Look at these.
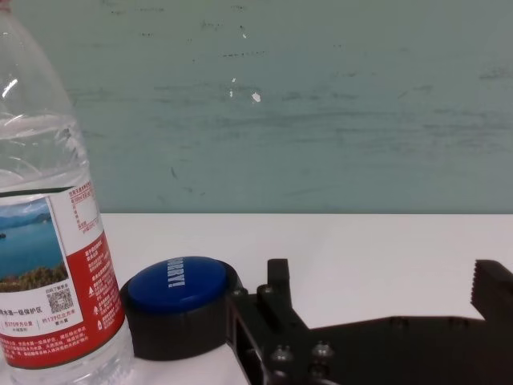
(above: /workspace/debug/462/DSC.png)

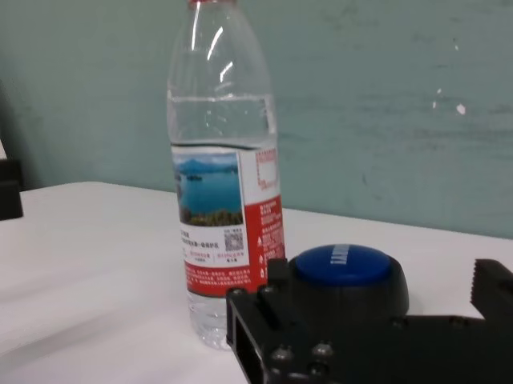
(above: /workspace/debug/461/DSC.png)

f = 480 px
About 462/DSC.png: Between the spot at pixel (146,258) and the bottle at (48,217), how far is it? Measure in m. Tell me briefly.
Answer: ~0.229m
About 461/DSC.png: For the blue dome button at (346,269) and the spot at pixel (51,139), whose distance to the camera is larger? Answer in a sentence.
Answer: The spot at pixel (51,139) sits farther back.
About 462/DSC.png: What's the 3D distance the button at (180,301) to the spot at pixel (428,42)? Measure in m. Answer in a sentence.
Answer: My estimate is 0.309m.
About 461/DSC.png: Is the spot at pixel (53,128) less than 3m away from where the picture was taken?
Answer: yes
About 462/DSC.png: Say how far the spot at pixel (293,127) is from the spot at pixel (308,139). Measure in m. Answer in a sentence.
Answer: It's about 0.020m.
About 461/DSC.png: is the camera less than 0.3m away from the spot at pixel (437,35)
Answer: no
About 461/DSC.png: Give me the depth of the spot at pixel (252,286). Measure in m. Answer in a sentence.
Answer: The depth is 0.279m.
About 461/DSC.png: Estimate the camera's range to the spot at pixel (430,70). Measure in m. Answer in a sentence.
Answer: That's 0.482m.
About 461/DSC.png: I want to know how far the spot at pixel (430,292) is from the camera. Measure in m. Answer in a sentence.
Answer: It's 0.363m away.
